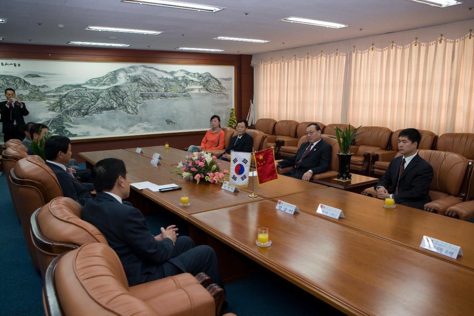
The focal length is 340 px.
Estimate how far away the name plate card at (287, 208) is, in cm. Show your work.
Edge pixels: (276, 204), (299, 212)
True size ≈ 18.2 cm
Size in the image = √((299 − 276)² + (212 − 204)²) = 24 px
Distance = focal length × true size ÷ size in the image = 340 × 18.2 ÷ 24 = 257.8 cm
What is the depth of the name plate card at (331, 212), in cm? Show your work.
Edge pixels: (317, 208), (344, 216)
True size ≈ 20.5 cm
Size in the image = √((344 − 317)² + (216 − 208)²) = 28 px
Distance = focal length × true size ÷ size in the image = 340 × 20.5 ÷ 28 = 248.9 cm
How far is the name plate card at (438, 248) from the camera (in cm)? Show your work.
Edge pixels: (421, 241), (462, 254)
True size ≈ 23.9 cm
Size in the image = √((462 − 421)² + (254 − 241)²) = 43 px
Distance = focal length × true size ÷ size in the image = 340 × 23.9 ÷ 43 = 189.0 cm
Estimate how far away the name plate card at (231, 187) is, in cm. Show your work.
Edge pixels: (222, 184), (239, 190)
True size ≈ 17.2 cm
Size in the image = √((239 − 222)² + (190 − 184)²) = 18 px
Distance = focal length × true size ÷ size in the image = 340 × 17.2 ÷ 18 = 324.9 cm
